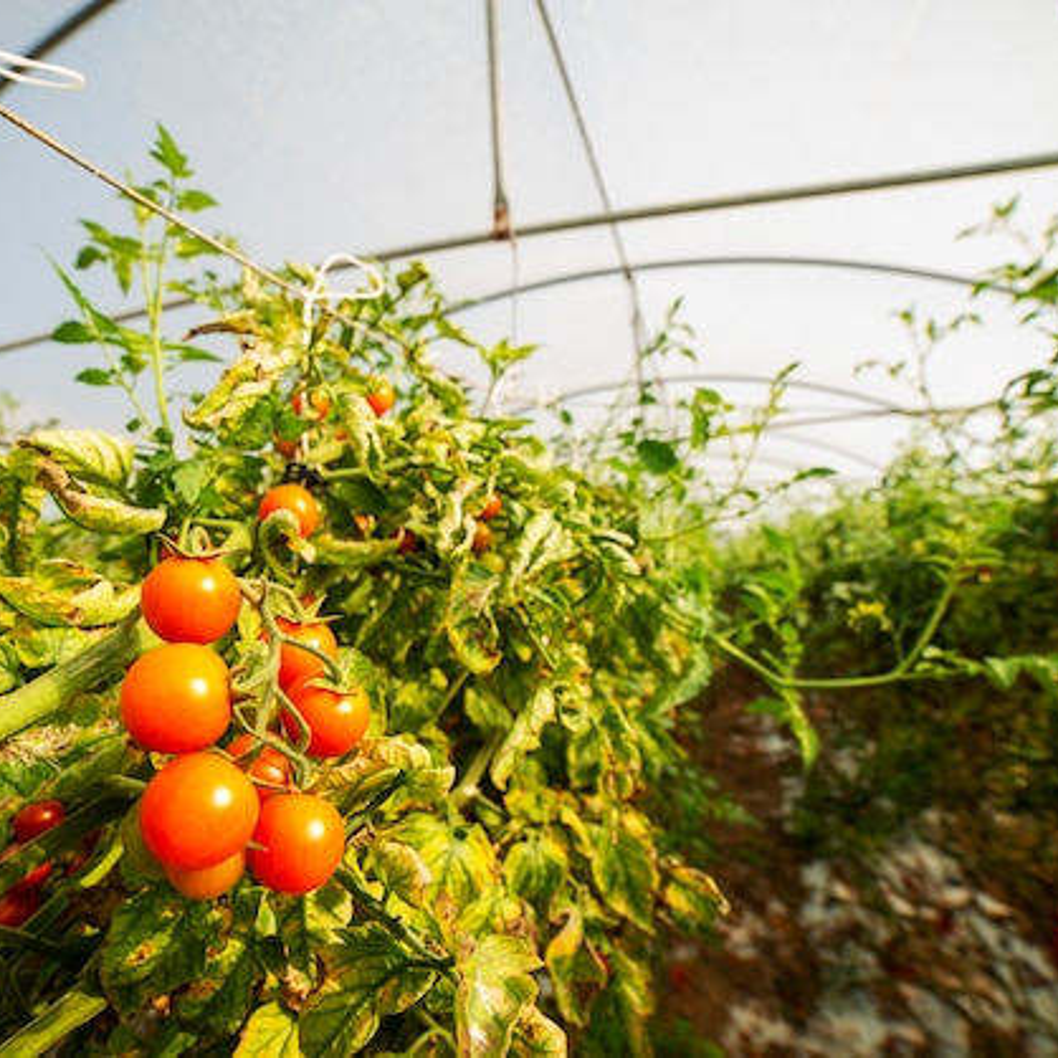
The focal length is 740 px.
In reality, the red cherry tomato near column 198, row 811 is 1.2 inches wide.
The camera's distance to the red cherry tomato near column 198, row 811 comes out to 7.9 inches.
